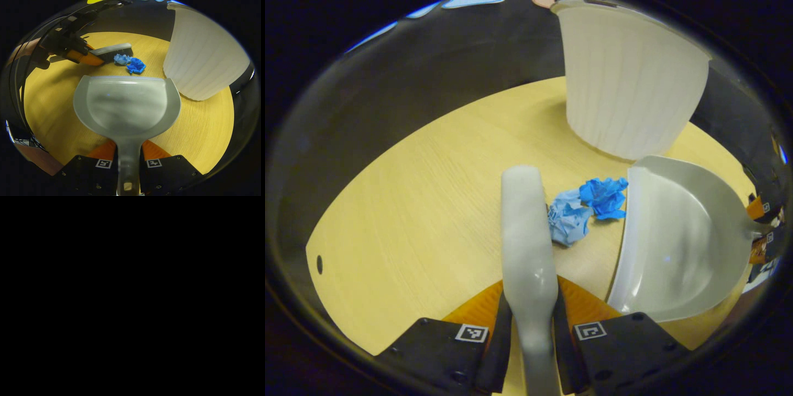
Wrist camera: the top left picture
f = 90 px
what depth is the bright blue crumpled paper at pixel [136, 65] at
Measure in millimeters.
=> Roughly 235 mm from the viewpoint.
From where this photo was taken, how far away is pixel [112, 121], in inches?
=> Looks like 6.1 in.
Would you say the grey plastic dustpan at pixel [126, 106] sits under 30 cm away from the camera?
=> yes
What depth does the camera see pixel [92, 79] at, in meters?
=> Close to 0.186 m.
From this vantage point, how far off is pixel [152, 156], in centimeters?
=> Roughly 8.2 cm.
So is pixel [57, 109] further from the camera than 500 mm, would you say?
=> no
